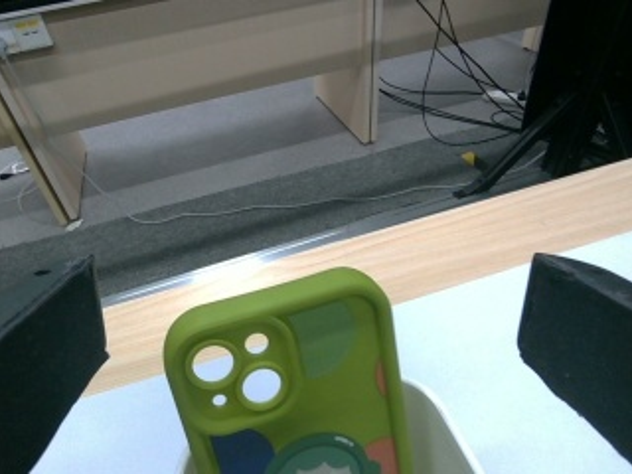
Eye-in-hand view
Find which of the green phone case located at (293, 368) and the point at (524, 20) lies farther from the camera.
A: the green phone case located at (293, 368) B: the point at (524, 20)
B: the point at (524, 20)
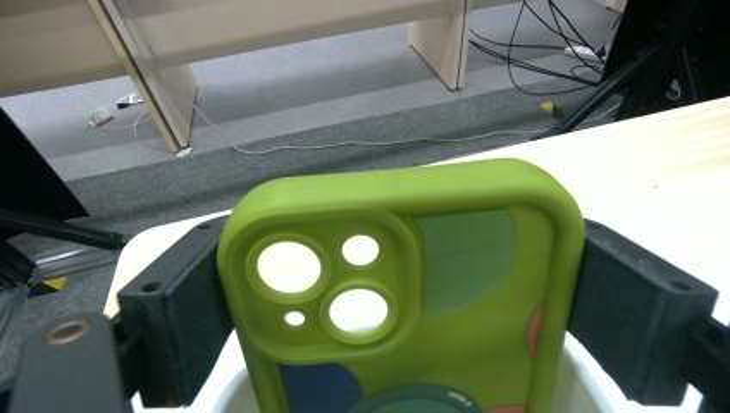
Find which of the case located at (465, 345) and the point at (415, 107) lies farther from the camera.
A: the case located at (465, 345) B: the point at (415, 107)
B: the point at (415, 107)
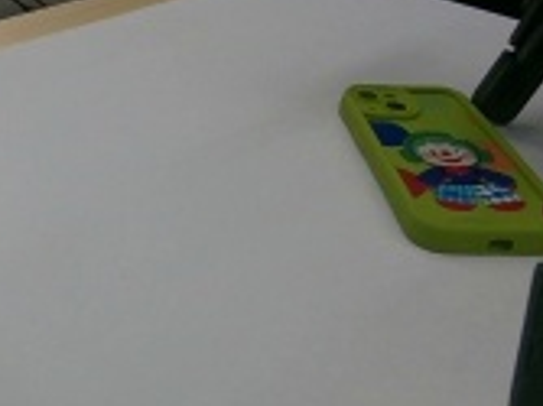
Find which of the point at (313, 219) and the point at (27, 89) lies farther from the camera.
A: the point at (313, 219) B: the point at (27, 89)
B: the point at (27, 89)
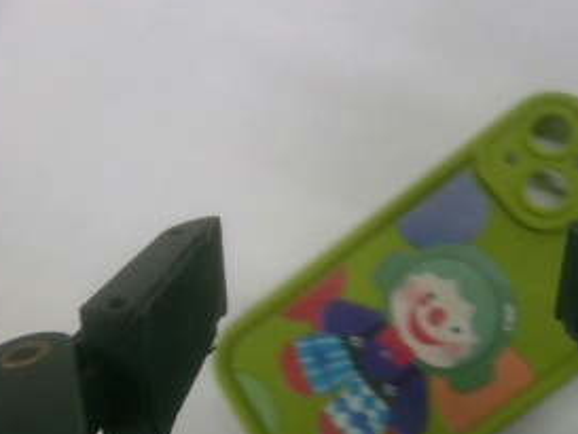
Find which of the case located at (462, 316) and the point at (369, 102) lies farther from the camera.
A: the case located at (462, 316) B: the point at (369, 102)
B: the point at (369, 102)
